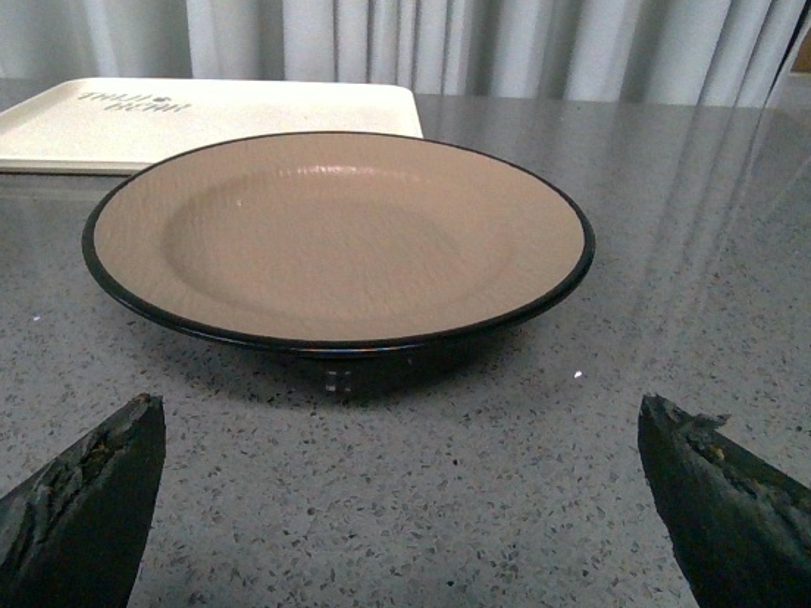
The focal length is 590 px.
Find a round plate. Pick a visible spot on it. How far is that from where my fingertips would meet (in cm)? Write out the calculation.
Where the fingertips would meet: pixel (387, 413), depth: about 10.0 cm
Round plate: pixel (309, 244), depth: about 30.1 cm
Forward = object depth - fingertip depth = 30.1 - 10.0 = 20.1 cm
Right of the fingertips: about -2.4 cm
Down from the fingertips: about -4.2 cm
Distance = sqrt(forward^2 + right^2 + down^2) = sqrt(20.1^2 + (-2.4)^2 + (-4.2)^2) = 20.7 cm
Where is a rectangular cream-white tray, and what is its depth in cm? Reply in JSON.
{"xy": [103, 127], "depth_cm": 54.0}
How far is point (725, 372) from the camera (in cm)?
25.0
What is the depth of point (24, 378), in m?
0.238
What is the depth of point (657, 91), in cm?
66.5
